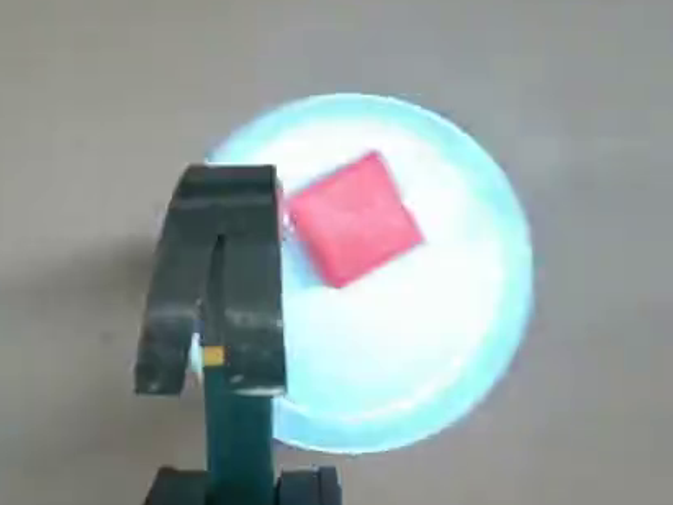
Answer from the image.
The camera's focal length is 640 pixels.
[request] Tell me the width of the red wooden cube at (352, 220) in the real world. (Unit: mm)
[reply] Roughly 50 mm.
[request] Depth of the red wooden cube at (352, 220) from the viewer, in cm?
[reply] Roughly 28.7 cm.
